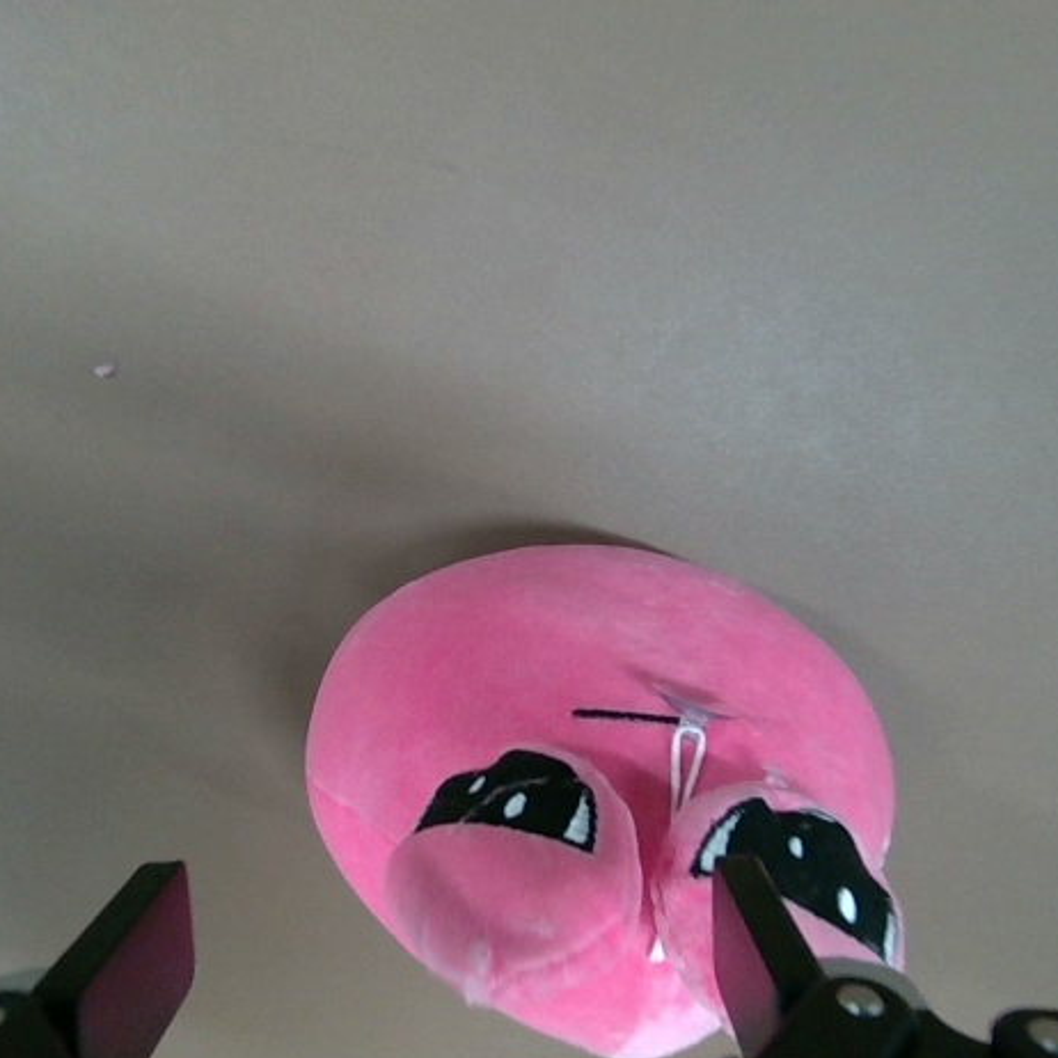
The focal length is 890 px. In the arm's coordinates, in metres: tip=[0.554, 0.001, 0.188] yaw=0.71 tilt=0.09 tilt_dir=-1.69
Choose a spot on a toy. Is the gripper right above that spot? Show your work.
Toy: pixel (555, 727)
Going straight down, the gripper lands at: (462, 832)
Gap right in the image ≈ 0.019 m
Gap up in the image ≈ 0.006 m
Image right, in the arm's axes = (cos(yaw), sin(yaw)) = (cos(0.71), sin(0.71)) = (0.758, 0.652)
Image up, in the arm's axes = (-sin(yaw), cos(yaw)) = (-0.652, 0.758)
Move = gap right × image right + gap up × image up = 0.019 × (0.758, 0.652) + 0.006 × (-0.652, 0.758) = (0.010, 0.017) m
New position = tip + move = (0.554, 0.001) + (0.010, 0.017) = (0.564, 0.018) m
Distance to move = √(0.010² + 0.017²) = 0.01972 m
Lined up (within 0.02 m)? 0.01972 < 0.02, so yes
